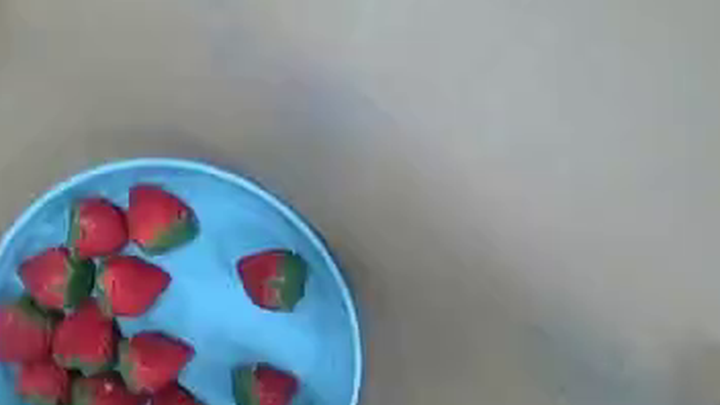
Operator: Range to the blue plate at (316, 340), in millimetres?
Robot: 406 millimetres.
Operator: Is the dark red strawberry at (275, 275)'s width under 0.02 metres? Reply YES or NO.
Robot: NO.
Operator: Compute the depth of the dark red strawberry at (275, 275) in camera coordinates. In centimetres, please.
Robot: 37.4 centimetres.
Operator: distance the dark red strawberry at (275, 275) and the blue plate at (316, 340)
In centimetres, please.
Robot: 5.1 centimetres.
